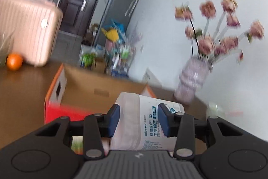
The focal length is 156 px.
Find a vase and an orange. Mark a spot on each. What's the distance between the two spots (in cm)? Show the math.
Vase: pixel (192, 81), depth ≈ 74.0 cm
Orange: pixel (14, 62), depth ≈ 40.5 cm
Gap across the image ≈ 69.9 cm
Depth gap = 74.0 - 40.5 = 33.5 cm
Distance = sqrt(gap across the image^2 + depth gap^2) = sqrt(69.9^2 + 33.5^2) = 77.5 cm
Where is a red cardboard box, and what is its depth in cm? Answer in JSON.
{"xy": [90, 91], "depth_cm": 53.4}
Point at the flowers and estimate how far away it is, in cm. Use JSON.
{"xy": [230, 43], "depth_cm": 59.3}
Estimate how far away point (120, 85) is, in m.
0.566
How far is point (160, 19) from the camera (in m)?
1.838
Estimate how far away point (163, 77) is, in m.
1.452
